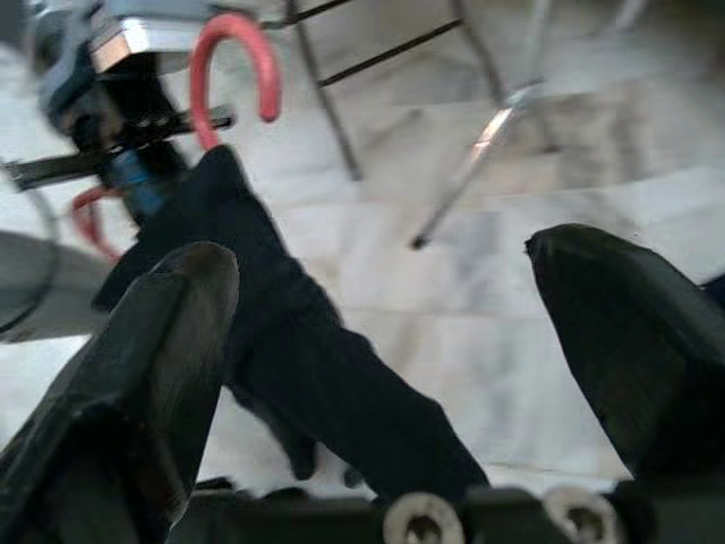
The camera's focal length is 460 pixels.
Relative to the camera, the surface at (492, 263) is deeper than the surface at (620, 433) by 94.9 cm.
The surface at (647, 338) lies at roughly 6.6 cm from the camera.
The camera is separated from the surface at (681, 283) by 6.9 cm.
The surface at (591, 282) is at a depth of 7.8 cm.
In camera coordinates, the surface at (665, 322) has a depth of 6.4 cm.
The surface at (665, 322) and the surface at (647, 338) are 0.4 cm apart.
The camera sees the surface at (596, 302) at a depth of 7.7 cm.
